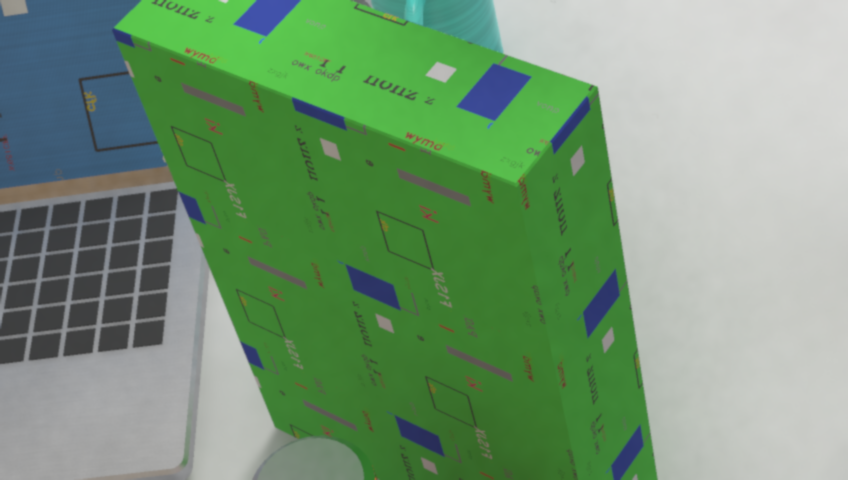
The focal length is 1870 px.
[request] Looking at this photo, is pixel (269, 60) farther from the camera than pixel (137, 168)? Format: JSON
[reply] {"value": false}
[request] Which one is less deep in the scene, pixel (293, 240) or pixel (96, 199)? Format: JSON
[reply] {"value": "pixel (293, 240)"}
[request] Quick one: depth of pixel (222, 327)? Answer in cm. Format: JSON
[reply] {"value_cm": 99.5}
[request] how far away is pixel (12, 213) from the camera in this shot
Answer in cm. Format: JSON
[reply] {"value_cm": 106.2}
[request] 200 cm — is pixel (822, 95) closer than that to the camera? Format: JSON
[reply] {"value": true}
